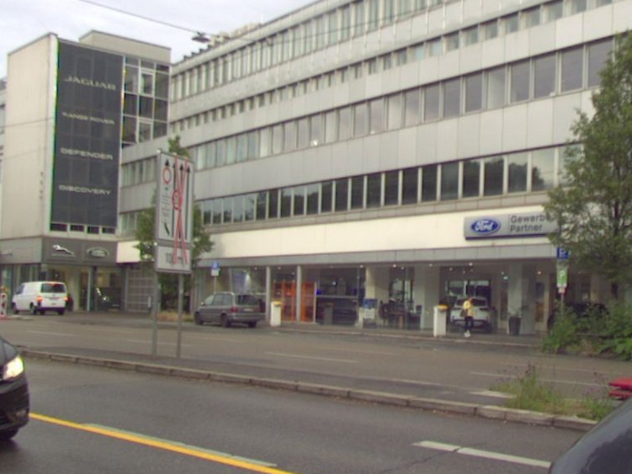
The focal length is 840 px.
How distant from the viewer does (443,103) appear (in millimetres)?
36244

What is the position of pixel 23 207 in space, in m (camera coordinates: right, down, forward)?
(-21.04, -2.02, 62.66)

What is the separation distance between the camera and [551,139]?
3084cm

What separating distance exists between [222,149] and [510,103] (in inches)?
894

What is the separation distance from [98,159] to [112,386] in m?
52.3

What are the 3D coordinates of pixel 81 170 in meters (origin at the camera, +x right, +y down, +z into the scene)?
(-16.72, -4.62, 61.83)

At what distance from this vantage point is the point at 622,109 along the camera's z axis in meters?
24.4

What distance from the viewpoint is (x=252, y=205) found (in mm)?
51148

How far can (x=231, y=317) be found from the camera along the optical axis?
1647 inches

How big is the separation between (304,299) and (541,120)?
697 inches

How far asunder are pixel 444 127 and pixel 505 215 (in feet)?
17.0

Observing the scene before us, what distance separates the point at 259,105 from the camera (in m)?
55.9

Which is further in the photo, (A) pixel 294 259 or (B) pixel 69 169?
(B) pixel 69 169

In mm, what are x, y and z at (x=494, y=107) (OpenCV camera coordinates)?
(7398, -5192, 34401)

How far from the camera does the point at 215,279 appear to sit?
47678 mm

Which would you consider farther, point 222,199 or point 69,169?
point 69,169

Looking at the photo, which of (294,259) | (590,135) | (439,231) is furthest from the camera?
(294,259)

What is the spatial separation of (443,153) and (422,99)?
3.11 m

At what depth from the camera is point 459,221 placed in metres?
34.4

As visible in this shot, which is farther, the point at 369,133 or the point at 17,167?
the point at 17,167

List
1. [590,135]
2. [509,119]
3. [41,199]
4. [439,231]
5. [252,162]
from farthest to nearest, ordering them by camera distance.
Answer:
[41,199] > [252,162] > [439,231] > [509,119] > [590,135]

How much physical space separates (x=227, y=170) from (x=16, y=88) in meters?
23.6

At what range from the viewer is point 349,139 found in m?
41.2
